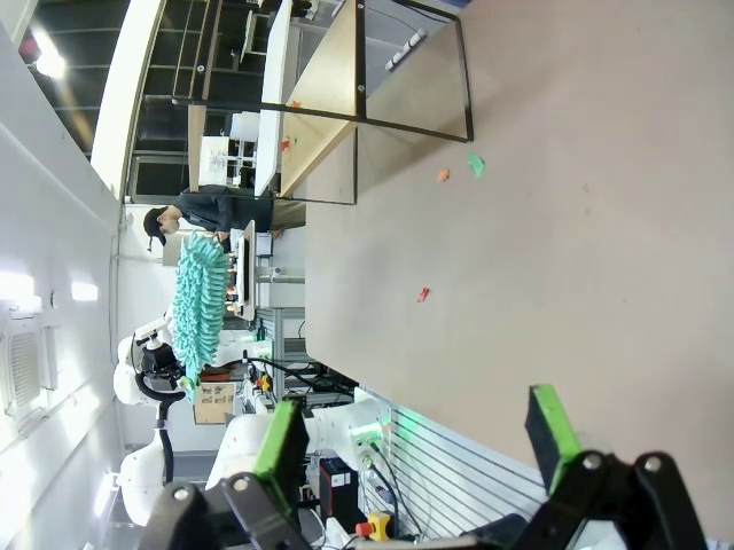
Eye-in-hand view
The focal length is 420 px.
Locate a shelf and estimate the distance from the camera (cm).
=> (326,85), 52.7 centimeters
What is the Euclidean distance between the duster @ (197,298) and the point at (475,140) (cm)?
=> 48.6 centimeters
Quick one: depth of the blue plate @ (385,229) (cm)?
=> There isn't a blue plate in this view.
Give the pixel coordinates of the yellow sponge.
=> I can't spot any yellow sponge.
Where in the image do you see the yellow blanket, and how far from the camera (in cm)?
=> I'd need a view that shows the yellow blanket, and this one doesn't.
